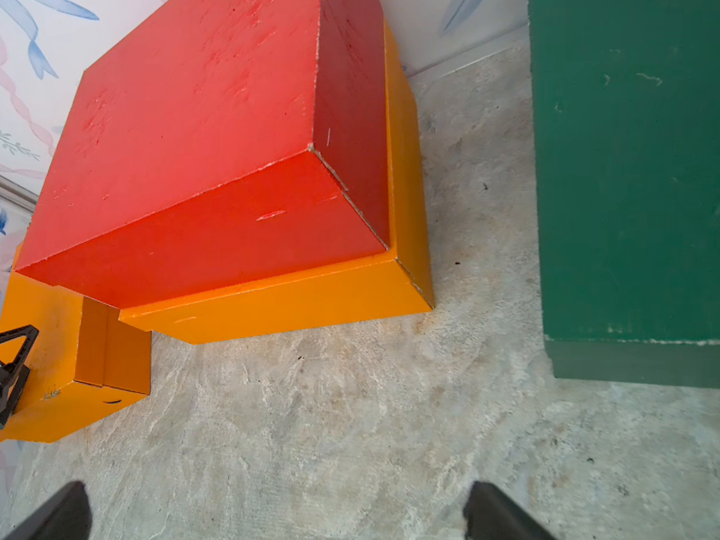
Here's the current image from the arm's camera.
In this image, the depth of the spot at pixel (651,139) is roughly 256 mm.
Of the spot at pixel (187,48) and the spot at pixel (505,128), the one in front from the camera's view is the spot at pixel (187,48).
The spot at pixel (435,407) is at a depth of 361 mm.
